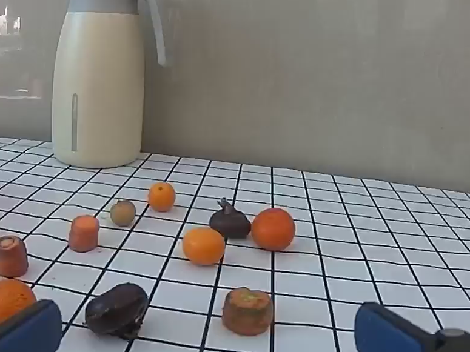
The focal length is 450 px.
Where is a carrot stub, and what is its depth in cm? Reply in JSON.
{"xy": [247, 311], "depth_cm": 30.8}
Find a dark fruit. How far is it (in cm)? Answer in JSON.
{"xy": [117, 309], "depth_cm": 28.0}
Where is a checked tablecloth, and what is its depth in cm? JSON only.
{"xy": [404, 260], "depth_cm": 44.1}
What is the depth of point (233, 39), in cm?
67.2
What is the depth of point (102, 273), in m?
0.372
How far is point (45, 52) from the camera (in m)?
0.715
